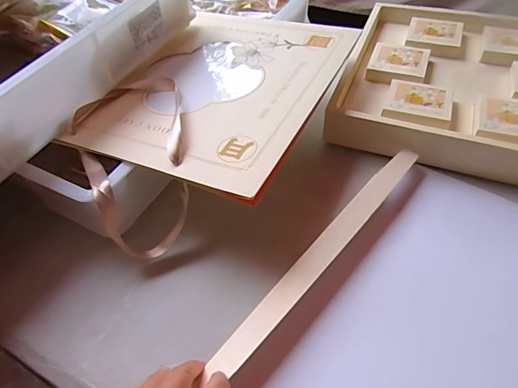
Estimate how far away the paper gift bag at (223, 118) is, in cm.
53.2
